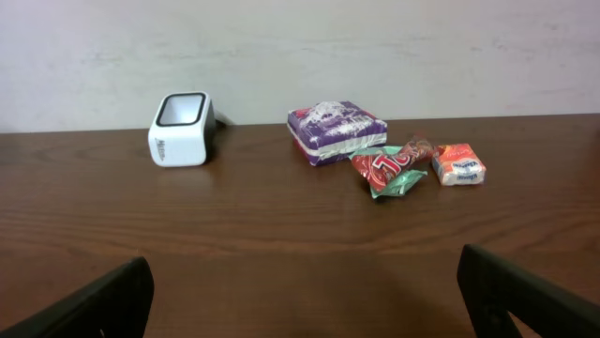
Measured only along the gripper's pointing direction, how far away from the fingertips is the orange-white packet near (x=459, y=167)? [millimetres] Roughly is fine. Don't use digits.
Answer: two hundred ninety-two millimetres
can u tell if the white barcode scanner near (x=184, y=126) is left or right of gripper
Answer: left
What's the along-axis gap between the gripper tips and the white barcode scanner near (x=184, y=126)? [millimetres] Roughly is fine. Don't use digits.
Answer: three hundred eighty-five millimetres
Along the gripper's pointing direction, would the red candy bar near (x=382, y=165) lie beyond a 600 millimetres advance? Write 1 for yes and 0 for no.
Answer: 0
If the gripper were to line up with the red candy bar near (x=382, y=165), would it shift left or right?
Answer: right
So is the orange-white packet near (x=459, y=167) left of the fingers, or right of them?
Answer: right
